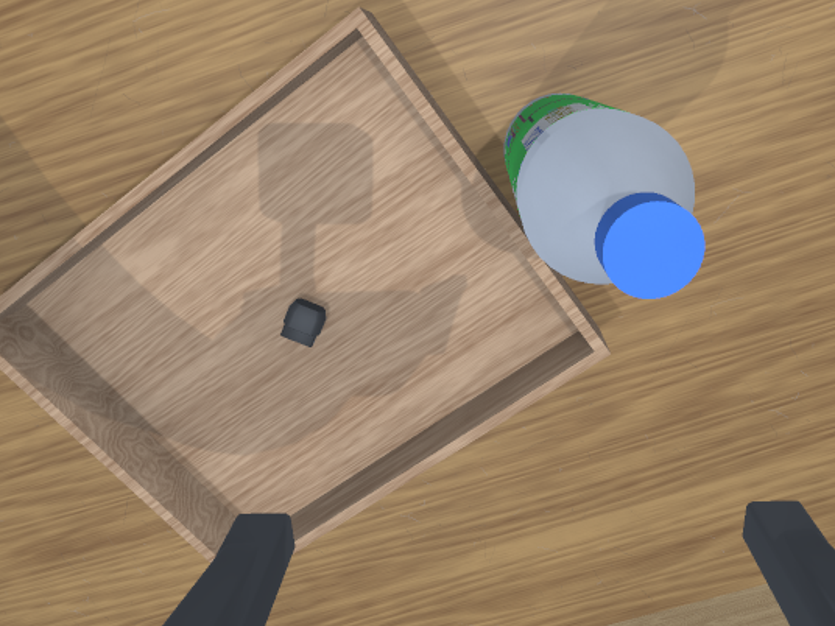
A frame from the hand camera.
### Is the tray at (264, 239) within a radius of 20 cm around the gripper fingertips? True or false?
False

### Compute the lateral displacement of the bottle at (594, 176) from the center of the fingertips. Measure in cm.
Roughly 3.2 cm to the right.

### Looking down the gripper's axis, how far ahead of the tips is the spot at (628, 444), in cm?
The spot at (628, 444) is 31.2 cm ahead.

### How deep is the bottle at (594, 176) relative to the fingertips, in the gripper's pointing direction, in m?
0.131 m in the pointing direction.

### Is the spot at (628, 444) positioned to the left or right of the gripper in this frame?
From what I can see, right.

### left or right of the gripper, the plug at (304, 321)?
Left.

